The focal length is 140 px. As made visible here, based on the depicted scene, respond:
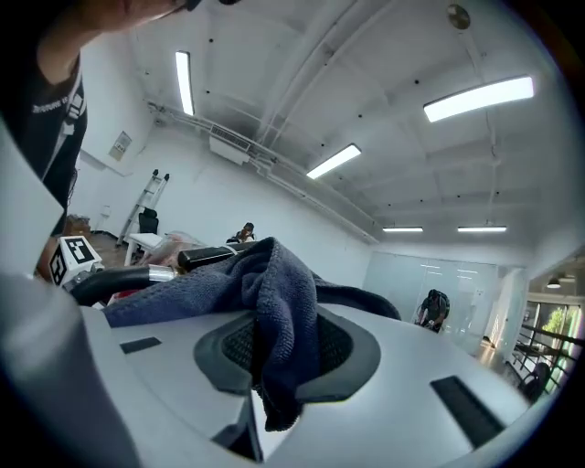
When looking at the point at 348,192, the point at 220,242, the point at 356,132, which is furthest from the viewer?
the point at 348,192

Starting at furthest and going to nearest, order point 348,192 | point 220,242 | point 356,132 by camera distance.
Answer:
point 348,192
point 220,242
point 356,132

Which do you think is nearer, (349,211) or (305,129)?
(305,129)

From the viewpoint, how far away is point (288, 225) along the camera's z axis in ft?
12.82

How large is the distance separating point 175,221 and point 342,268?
205.00 inches

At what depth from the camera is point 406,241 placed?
4194mm

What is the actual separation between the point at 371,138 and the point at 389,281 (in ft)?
15.01

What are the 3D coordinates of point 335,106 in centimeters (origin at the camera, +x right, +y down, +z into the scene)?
(78.3, -215.4, 182.9)

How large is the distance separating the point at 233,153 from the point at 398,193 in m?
4.54

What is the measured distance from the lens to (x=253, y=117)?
88.65 inches

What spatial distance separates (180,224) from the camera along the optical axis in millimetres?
2745

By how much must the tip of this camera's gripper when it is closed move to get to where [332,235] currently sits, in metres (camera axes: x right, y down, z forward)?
(1.420, 0.066, 4.442)

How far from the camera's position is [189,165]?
2803 mm

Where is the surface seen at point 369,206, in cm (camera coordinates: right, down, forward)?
(293.2, -95.1, 466.3)

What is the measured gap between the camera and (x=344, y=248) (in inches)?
187.78

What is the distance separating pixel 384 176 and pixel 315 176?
77.73 inches

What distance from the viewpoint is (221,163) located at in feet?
10.30

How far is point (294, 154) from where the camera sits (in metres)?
3.46

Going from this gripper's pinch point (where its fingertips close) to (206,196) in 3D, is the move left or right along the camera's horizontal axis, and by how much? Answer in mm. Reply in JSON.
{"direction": "left", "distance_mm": 2035}

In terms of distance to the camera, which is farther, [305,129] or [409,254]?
[409,254]

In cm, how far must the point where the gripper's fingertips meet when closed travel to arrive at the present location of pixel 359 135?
321.2

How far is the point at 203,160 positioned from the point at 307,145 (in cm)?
263.1

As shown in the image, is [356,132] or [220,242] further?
[220,242]

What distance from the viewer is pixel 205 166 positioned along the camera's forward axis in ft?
9.76

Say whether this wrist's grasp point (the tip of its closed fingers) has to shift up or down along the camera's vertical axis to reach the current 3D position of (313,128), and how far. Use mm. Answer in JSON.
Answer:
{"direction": "up", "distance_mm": 2202}

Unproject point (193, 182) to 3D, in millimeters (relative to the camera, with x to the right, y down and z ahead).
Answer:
(-2358, -1206, 2864)

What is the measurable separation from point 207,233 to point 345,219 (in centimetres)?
393.4
